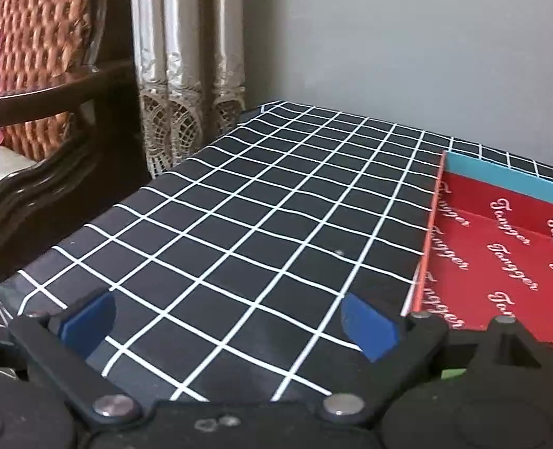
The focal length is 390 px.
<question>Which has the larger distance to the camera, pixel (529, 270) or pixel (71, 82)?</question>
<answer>Pixel (71, 82)</answer>
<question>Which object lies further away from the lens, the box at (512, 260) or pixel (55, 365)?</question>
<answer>The box at (512, 260)</answer>
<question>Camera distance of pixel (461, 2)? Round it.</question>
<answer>Roughly 0.46 m</answer>
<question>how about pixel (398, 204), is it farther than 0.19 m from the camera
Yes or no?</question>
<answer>Yes</answer>
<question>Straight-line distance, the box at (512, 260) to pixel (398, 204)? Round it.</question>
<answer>Roughly 0.13 m</answer>
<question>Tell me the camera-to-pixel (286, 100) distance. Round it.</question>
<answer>Roughly 0.68 m</answer>
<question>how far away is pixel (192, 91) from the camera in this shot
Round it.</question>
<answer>Roughly 0.58 m</answer>
